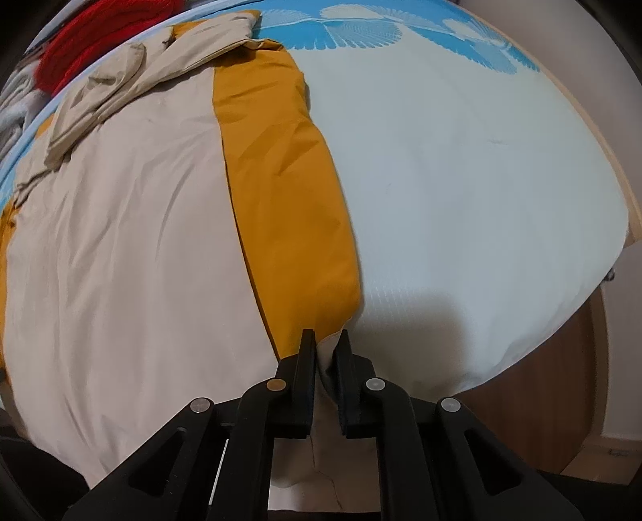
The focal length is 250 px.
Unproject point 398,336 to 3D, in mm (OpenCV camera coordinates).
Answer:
(45, 39, 140)

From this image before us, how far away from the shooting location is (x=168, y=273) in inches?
5.23

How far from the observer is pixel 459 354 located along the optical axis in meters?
0.14

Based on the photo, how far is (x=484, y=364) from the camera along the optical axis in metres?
0.13

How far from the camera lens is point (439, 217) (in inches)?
6.31

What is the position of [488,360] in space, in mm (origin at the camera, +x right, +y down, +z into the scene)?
(113, 61, 134)

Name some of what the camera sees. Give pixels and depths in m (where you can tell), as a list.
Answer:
- red garment [100,36]
- sheet [481,180]: 0.172 m

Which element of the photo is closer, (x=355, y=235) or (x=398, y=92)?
(x=355, y=235)

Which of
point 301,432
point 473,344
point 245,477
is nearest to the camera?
point 245,477

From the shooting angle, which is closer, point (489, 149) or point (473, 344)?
point (473, 344)

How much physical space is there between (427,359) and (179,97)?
1.107 feet

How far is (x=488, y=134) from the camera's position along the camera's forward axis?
0.19m

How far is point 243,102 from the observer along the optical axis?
0.17 metres

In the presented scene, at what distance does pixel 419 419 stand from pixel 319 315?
69 millimetres

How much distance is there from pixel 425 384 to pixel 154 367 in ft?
0.55

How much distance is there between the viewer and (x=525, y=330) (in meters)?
0.14

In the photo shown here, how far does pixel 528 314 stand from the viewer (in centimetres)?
14.3

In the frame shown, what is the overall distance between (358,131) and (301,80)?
7.7 cm
